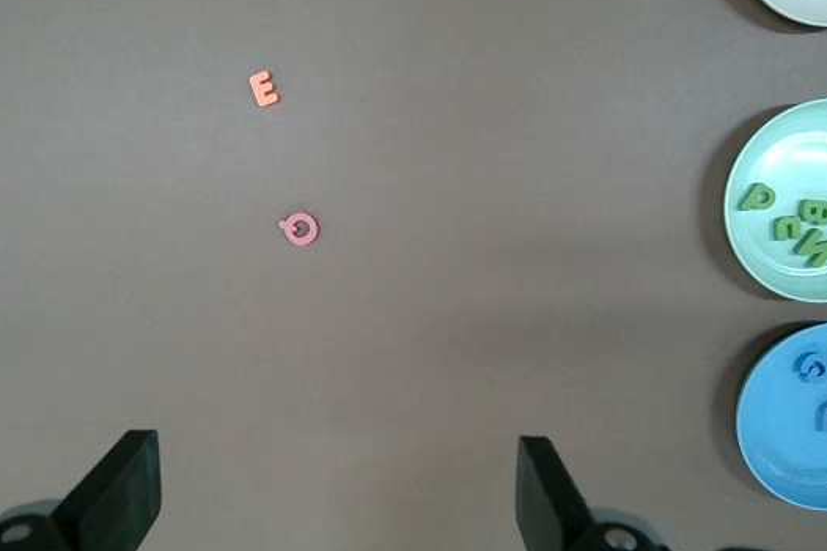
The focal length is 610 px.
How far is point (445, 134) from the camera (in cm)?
61.1
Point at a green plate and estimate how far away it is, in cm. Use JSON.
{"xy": [801, 189], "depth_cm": 60.2}
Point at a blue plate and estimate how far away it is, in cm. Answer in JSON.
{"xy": [807, 400], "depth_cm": 62.3}
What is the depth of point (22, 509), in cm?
66.6
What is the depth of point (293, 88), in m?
0.609
